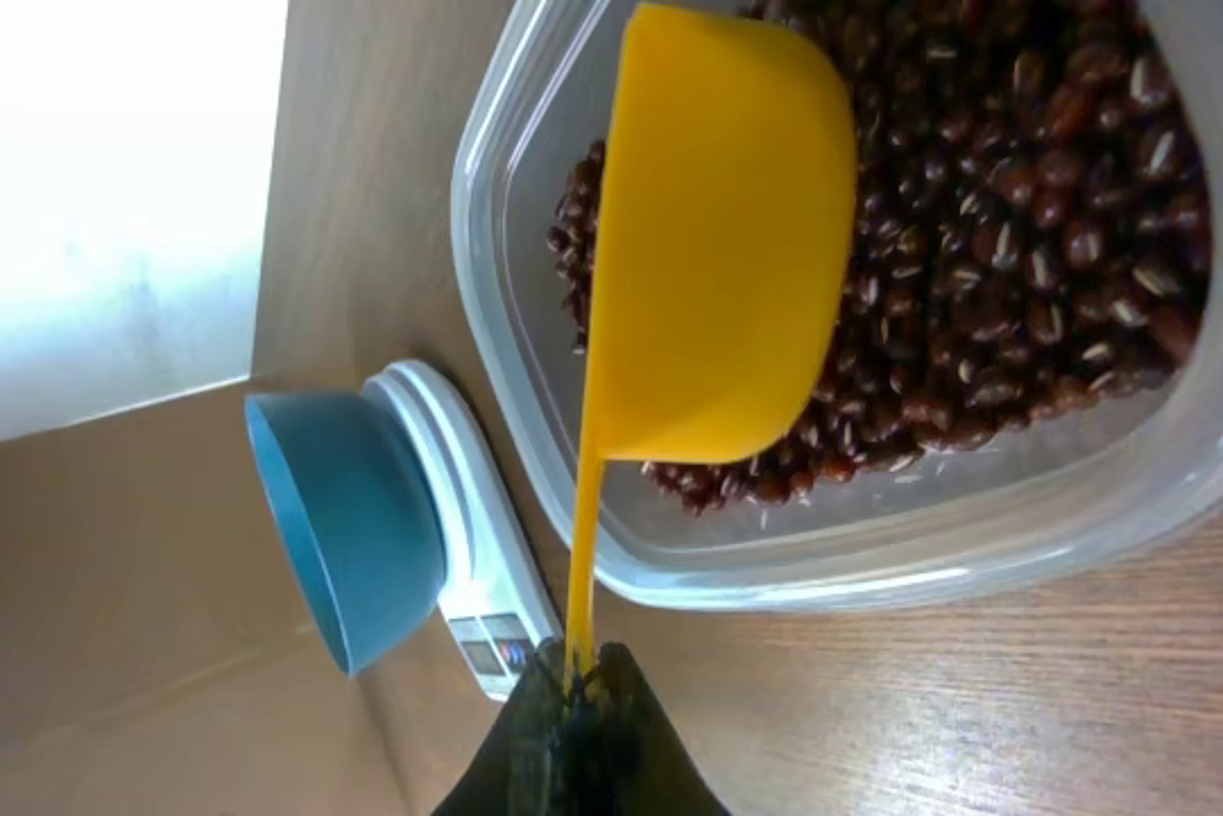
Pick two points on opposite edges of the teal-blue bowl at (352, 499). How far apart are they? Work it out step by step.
Physical size ~ 14.0 cm
Edges: (309, 393), (402, 639)
Size in the image = sqrt((402 - 309)**2 + (639 - 393)**2) = 263 px
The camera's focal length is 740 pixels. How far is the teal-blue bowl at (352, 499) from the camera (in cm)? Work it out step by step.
Distance from the camera = focal length * physical size / size in the image = 740 * 14.0 / 263 = 39.4 cm
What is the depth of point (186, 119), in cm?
56.4
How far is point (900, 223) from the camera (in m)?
0.131
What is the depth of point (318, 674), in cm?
113.4
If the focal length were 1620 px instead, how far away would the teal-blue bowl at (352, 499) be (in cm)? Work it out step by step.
Distance from the camera = focal length * physical size / size in the image = 1620 * 14.0 / 263 = 86.2 cm
